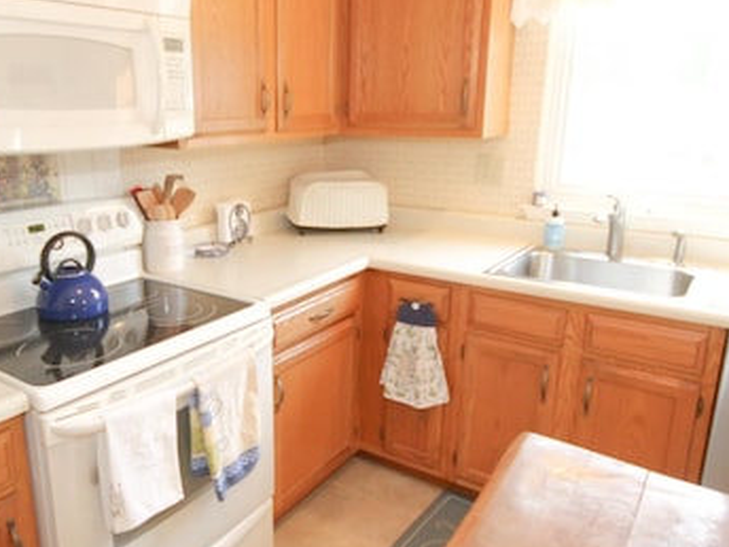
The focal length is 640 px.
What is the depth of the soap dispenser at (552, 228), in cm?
248.4
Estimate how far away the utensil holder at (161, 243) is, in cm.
217.2
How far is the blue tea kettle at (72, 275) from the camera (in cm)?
169.8
